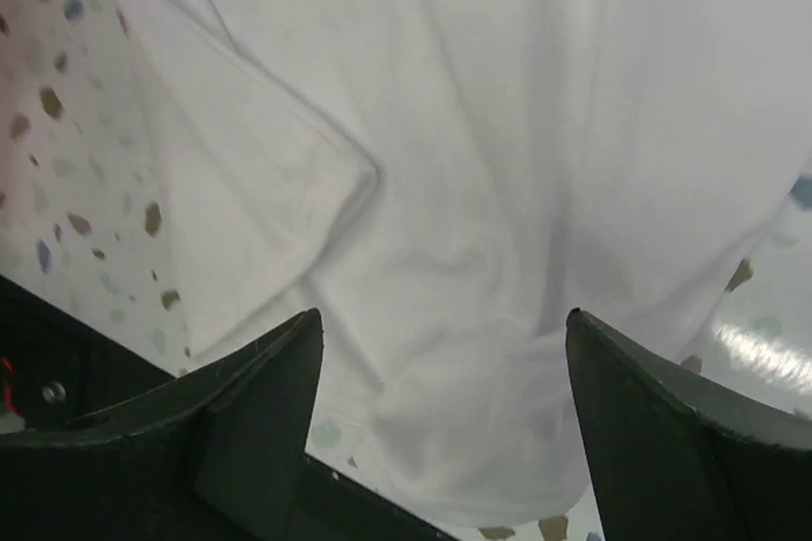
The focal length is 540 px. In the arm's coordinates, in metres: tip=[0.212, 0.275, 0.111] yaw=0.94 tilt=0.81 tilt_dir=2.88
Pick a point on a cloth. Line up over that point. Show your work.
Cloth: at (444, 137)
Going straight down, the gripper lands at: (522, 274)
Error right in the image ≈ -0.036 m
Error up in the image ≈ 0.061 m
Image right, in the arm's axes = (cos(yaw), sin(yaw)) = (cos(0.94), sin(0.94)) = (0.590, 0.808)
Image up, in the arm's axes = (-sin(yaw), cos(yaw)) = (-0.808, 0.590)
Move = error right × image right + error up × image up = -0.036 × (0.590, 0.808) + 0.061 × (-0.808, 0.590) = (-0.071, 0.007) m
Goal = tip + move = (0.212, 0.275) + (-0.071, 0.007) = (0.141, 0.282) m
Distance to move = √((-0.071)² + 0.007²) = 0.071 m
Already lined up (within 0.02 m)? 0.071 ≥ 0.02, so no
